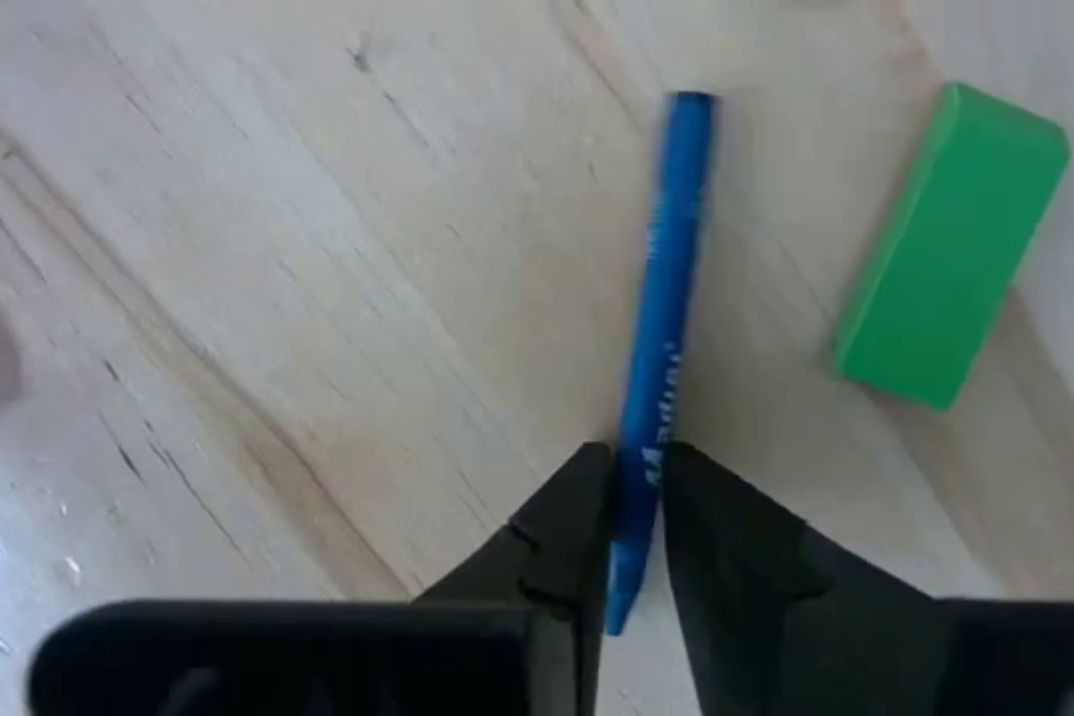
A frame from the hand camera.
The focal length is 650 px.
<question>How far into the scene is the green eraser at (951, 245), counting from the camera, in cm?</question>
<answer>Roughly 9.6 centimetres.</answer>
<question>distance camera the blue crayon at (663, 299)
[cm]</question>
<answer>The depth is 9.5 centimetres.</answer>
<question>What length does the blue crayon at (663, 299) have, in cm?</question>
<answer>Estimated 8.4 centimetres.</answer>
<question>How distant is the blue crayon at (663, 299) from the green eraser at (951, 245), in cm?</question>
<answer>About 4.4 centimetres, straight-line.</answer>
